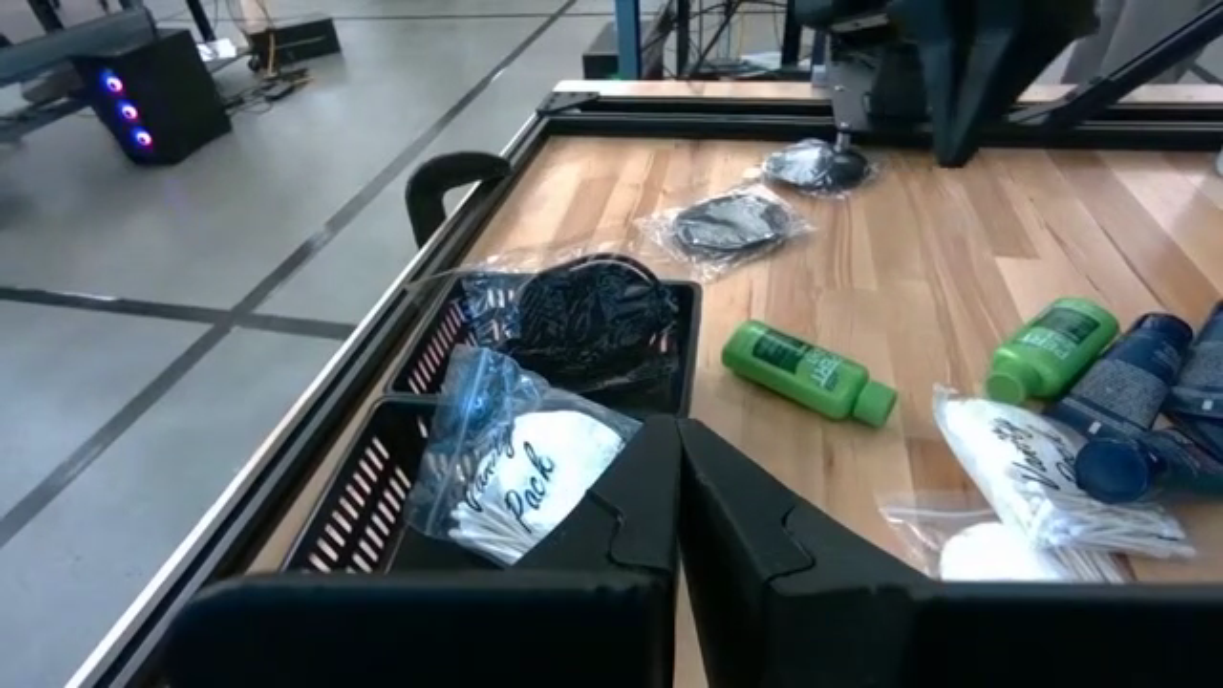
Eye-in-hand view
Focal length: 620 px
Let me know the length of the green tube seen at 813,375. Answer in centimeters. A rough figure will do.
approx. 10 centimetres
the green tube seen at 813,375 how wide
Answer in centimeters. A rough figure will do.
approx. 3 centimetres
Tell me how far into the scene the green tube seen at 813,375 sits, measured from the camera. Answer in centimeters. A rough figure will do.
approx. 36 centimetres
